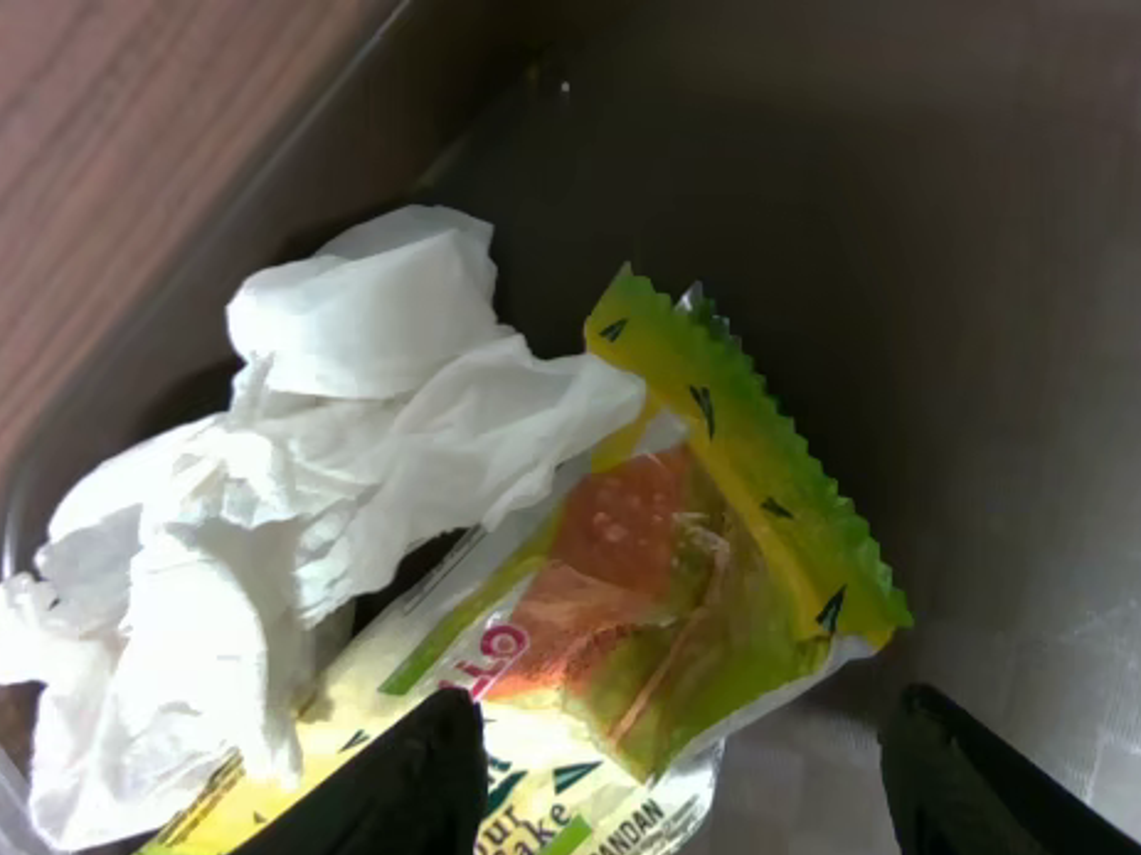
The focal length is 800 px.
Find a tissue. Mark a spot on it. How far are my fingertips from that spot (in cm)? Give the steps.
Where the fingertips would meet: pixel (667, 727), depth ≈ 9.5 cm
Tissue: pixel (400, 429), depth ≈ 9.9 cm
Ahead = object depth - fingertip depth = 9.9 - 9.5 = 0.4 cm
Right of the fingertips ≈ -3.3 cm
Down from the fingertips ≈ -3.5 cm
Distance = √(ahead² + right² + down²) = √(0.4² + (-3.3)² + (-3.5)²) = 4.8 cm
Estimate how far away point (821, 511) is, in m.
0.10
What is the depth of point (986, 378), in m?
0.10
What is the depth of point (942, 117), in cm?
10.0
